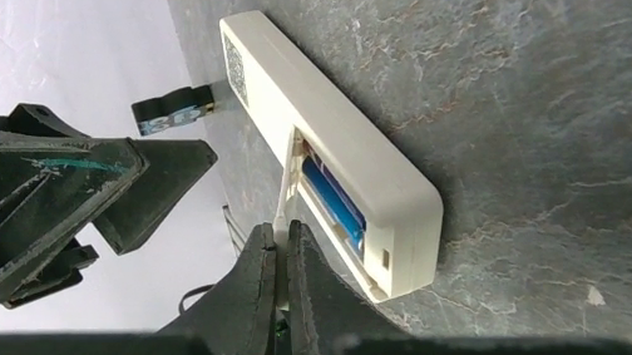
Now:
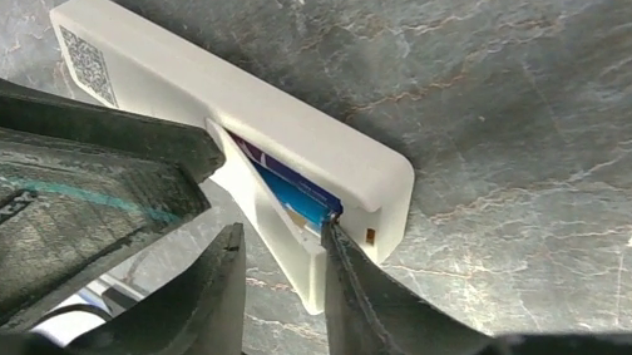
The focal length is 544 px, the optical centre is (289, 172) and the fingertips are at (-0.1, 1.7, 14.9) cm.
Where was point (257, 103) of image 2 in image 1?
[330, 115]
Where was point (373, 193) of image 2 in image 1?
[385, 213]
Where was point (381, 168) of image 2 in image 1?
[404, 189]
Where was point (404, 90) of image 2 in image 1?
[422, 113]
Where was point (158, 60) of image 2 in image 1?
[274, 70]
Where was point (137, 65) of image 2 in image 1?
[260, 72]
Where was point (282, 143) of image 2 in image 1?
[335, 154]
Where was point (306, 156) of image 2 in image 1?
[348, 169]
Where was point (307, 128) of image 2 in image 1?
[360, 142]
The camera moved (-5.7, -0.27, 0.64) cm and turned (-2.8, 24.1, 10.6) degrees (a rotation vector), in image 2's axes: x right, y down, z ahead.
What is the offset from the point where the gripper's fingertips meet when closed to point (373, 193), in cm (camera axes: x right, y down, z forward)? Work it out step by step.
Match in image 1: (385, 213)
Lens distortion: small
With the camera's turn undone = (385, 213) rotated by (2.8, -24.1, -10.6) degrees = (157, 189)
Shift in x = 157 - 373 = -216 px
Pixels from centre = 157 - 289 = -132 px
Depth = (focal length · move right - pixels from centre · move ahead) / shift = (544 · (-5.7) - (-132) · 0.64) / (-216) = (-3100.8 - (-84.48)) / (-216) = -3016.32 / (-216) = 14.0 cm
Right of the camera = (x - centre x) · depth / focal length = (373 - 289) · 14.0 / 544 = 2.2 cm
Down from the camera = (y - centre y) · depth / focal length = (193 - 172) · 14.0 / 544 = 0.5 cm
Offset = (right, down, depth) - fingertips = (2.2, 0.5, 14.0) - (-0.1, 1.7, 14.9) = (2.3, -1.2, -0.9) cm
Would closing now pinch that exact spot? maybe
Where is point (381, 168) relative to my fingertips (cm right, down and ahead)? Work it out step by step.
Match in image 1: (404, 189)
Lens distortion: small
With the camera's turn undone = (404, 189) rotated by (2.8, -24.1, -10.6) degrees = (172, 162)
Shift in x = 172 - 381 = -209 px
Pixels from centre = 172 - 289 = -117 px
Depth = (focal length · move right - pixels from centre · move ahead) / shift = (544 · (-5.7) - (-117) · 0.64) / (-209) = (-3100.8 - (-74.88)) / (-209) = -3025.92 / (-209) = 14.5 cm
Right of the camera = (x - centre x) · depth / focal length = (381 - 289) · 14.5 / 544 = 2.5 cm
Down from the camera = (y - centre y) · depth / focal length = (168 - 172) · 14.5 / 544 = -0.1 cm
Offset = (right, down, depth) - fingertips = (2.5, -0.1, 14.5) - (-0.1, 1.7, 14.9) = (2.6, -1.8, -0.4) cm
Would closing now pinch that exact spot? maybe
